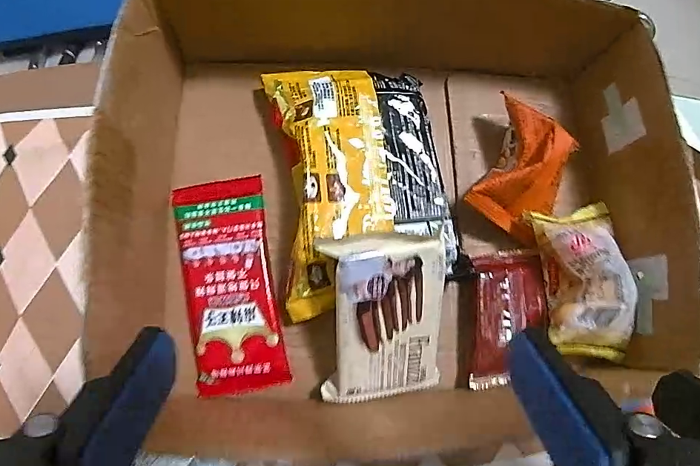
Can you estimate how far the orange bag seen at x=523, y=182 is from the red snack packet seen at x=239, y=349? Give it in centimeters. Digits only.
20.4
real length of the red snack packet seen at x=239, y=349? Give it in centimeters. Digits only.
13.5
I'd like the distance from the camera to the orange bag. Give it in centimeters. Digits only.
27.2
At what distance from the camera does the small yellow packet seen at x=589, y=279 appear? Give it in centimeters. Digits only.
25.0
